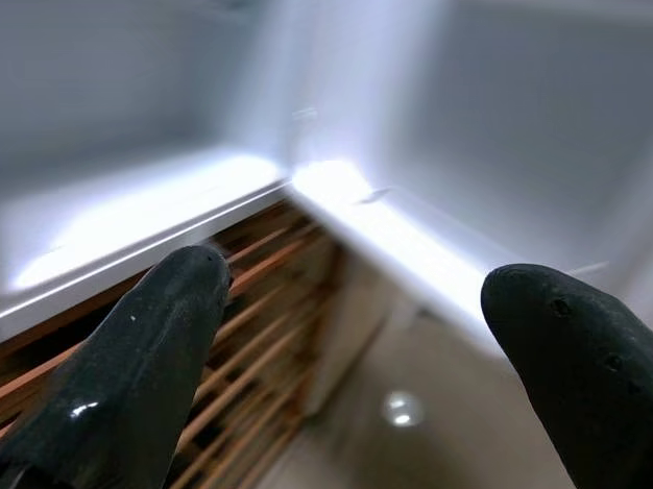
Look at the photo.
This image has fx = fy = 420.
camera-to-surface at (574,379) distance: 2.9 inches
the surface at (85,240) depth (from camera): 14.0 inches
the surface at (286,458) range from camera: 34.1 inches
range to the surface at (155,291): 2.9 inches
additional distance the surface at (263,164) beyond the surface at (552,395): 17.0 inches
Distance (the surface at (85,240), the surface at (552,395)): 14.7 inches
